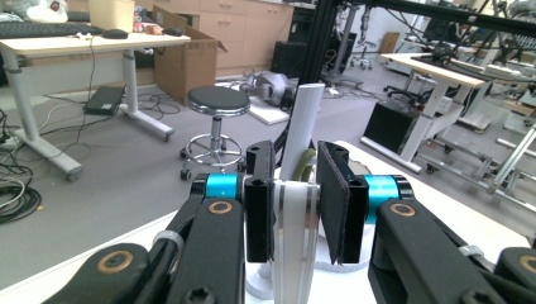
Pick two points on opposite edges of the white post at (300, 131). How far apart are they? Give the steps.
Real size ~ 2.0 cm
Edge pixels: (288, 128), (311, 134)
Size in the image = sqrt((311 - 288)**2 + (134 - 128)**2) = 24 px
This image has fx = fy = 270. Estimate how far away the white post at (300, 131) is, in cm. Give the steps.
Distance from the camera = focal length * real size / size in the image = 270 * 2.0 / 24 = 22.5 cm
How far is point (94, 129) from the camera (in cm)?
171.2
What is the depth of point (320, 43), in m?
1.300
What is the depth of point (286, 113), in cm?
234.6
